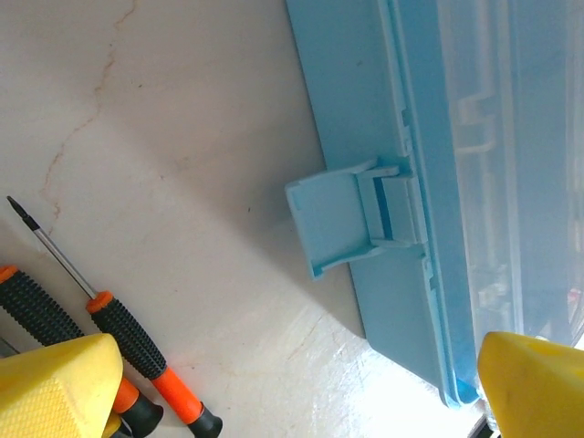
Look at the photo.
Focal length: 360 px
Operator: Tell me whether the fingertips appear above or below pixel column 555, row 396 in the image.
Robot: Above.
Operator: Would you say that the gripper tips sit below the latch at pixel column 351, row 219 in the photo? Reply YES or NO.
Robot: YES.
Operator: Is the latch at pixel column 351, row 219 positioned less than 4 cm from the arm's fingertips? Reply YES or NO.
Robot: NO.
